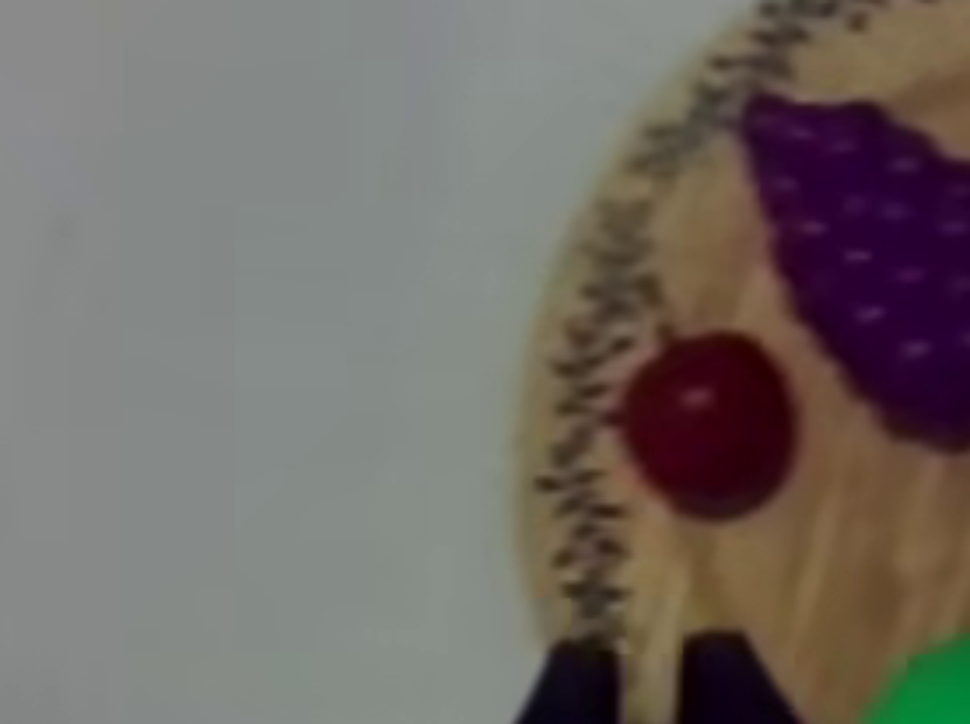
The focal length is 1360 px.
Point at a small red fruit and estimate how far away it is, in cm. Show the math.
Location: (705, 410)
Endpoints: (707, 334), (707, 515)
Size in pixels = 515 - 334 = 181 px
Real size ~ 5.5 cm
Depth = focal length * real size / size in pixels = 1360 * 5.5 / 181 = 41.3 cm
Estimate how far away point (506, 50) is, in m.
0.49
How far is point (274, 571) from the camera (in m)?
0.49
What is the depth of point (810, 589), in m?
0.41
